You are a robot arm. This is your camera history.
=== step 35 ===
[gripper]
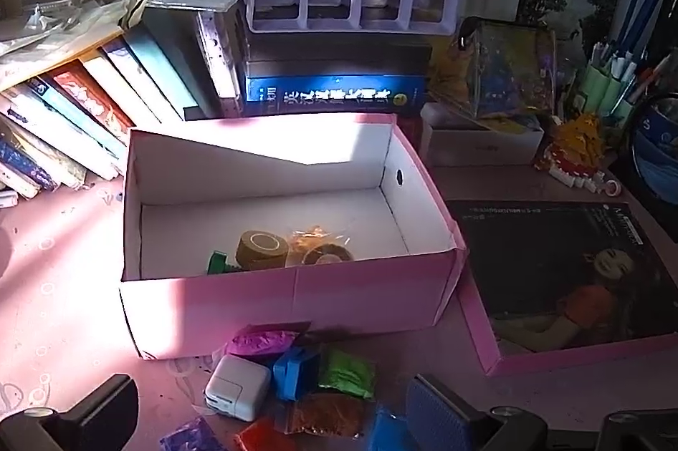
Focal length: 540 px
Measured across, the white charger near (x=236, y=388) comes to 47 mm.
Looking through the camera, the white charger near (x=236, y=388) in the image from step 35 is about 420 mm away.
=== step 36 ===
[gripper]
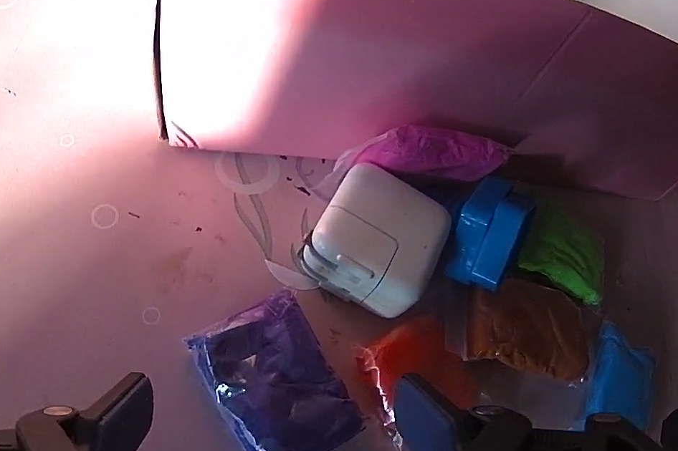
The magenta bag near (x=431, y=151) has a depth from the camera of 190 mm.
